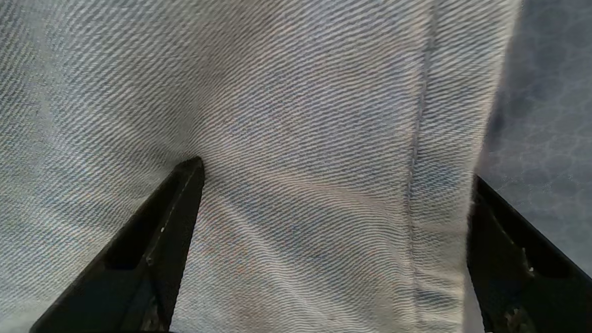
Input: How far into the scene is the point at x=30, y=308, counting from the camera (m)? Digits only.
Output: 0.127
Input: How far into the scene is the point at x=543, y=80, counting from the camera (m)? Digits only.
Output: 0.087
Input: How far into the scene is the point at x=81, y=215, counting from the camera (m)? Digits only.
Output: 0.108
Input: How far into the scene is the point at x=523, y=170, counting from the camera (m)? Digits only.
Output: 0.100
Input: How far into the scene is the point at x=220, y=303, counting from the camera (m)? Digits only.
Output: 0.125
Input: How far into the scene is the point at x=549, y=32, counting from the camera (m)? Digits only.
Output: 0.082
